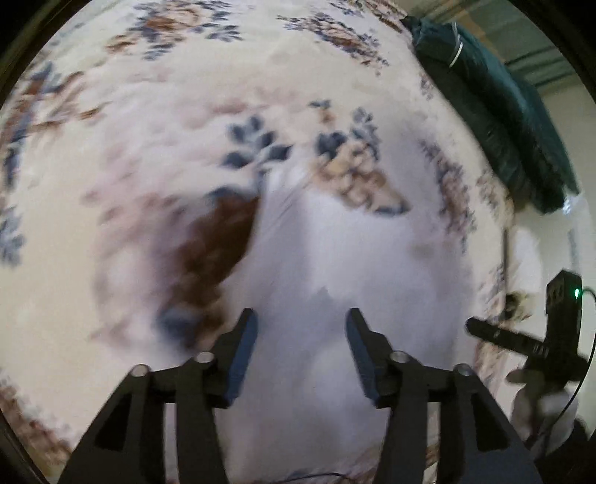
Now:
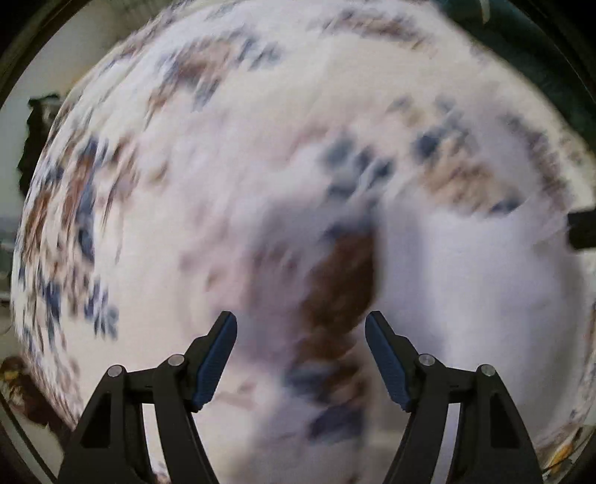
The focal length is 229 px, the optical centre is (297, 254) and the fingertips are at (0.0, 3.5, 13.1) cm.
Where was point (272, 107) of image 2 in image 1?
[210, 75]
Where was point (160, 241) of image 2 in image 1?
[75, 172]
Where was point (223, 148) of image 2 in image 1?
[153, 101]
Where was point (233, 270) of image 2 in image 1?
[129, 208]
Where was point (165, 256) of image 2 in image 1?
[76, 186]
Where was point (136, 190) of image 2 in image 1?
[69, 122]
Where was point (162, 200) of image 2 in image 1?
[88, 135]
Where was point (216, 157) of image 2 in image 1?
[145, 107]
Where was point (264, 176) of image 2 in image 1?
[177, 133]
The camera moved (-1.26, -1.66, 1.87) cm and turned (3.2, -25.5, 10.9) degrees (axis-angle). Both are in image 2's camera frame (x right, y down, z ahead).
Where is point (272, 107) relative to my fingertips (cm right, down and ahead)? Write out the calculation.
Same point in image 1: (210, 75)
Lens distortion: too large to triangulate
Depth by eye ≈ 16.4 cm
Right of the camera ≈ -2.1 cm
Down from the camera ≈ -12.5 cm
From the fingertips = (right, down, depth) - fingertips = (-2.1, -12.5, 16.4) - (0.0, 3.5, 13.1) = (-2.1, -16.0, 3.3) cm
Between the fingers? no
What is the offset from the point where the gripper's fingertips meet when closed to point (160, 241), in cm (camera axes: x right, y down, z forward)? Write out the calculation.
Same point in image 1: (75, 172)
Lens distortion: too large to triangulate
Depth by eye ≈ 14.3 cm
Right of the camera ≈ -9.8 cm
Down from the camera ≈ -0.9 cm
From the fingertips = (right, down, depth) - fingertips = (-9.8, -0.9, 14.3) - (0.0, 3.5, 13.1) = (-9.8, -4.4, 1.2) cm
Between the fingers? no
